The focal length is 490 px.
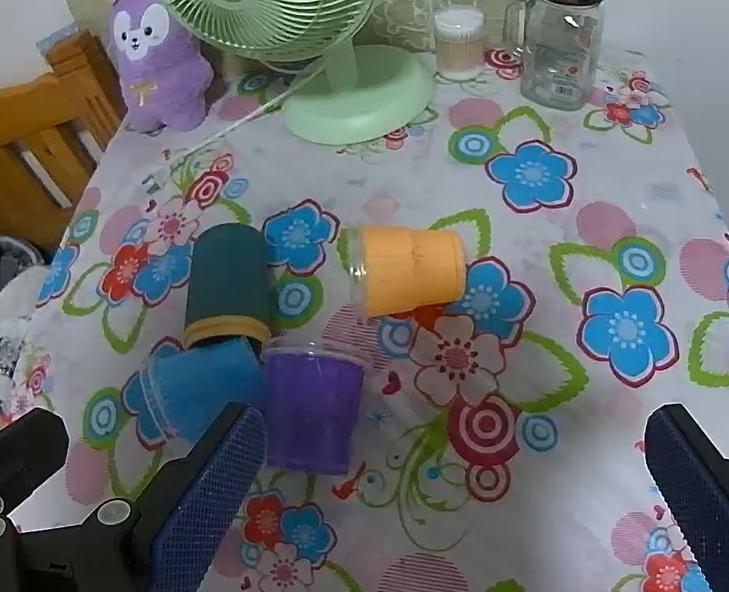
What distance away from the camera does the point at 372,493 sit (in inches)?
12.19

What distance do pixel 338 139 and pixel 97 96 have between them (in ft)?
1.275

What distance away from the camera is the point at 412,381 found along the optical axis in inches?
13.53

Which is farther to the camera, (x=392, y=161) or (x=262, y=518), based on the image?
(x=392, y=161)

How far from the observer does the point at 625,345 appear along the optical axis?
1.051 ft

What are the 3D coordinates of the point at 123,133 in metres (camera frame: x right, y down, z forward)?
(-0.344, -0.215, 0.600)

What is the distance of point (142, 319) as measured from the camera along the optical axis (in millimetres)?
425

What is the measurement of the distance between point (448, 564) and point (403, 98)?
43.2 cm

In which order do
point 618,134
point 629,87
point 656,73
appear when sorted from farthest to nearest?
point 656,73
point 629,87
point 618,134

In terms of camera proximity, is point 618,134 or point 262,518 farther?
point 618,134

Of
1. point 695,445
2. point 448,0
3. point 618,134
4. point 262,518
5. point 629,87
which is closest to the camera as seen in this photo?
point 695,445

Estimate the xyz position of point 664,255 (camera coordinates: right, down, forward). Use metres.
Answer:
(0.246, -0.032, 0.350)

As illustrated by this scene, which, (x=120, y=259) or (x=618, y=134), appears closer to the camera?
(x=618, y=134)

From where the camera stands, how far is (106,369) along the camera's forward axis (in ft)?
1.327

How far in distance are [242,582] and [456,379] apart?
0.213m

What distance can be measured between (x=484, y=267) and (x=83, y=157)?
2.337 ft

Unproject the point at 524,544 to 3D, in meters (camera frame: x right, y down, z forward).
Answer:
(0.094, 0.159, 0.270)

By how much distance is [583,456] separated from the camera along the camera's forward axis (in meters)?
0.289

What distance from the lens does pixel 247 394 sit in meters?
0.321

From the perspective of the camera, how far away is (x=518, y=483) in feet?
0.956

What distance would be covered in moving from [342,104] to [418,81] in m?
0.087

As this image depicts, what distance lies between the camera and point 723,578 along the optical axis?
59 millimetres

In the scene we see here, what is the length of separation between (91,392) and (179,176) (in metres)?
0.254
